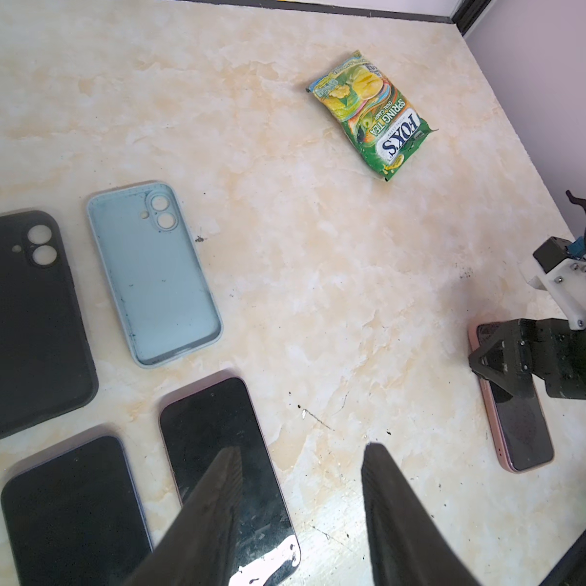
The light blue case at (166, 306) and the candy packet differ in distance from the gripper's fingertips, and the farther object is the candy packet.
With the black case at (19, 336) and the pink-edged phone compared, the object at the smaller distance from the fingertips is the black case.
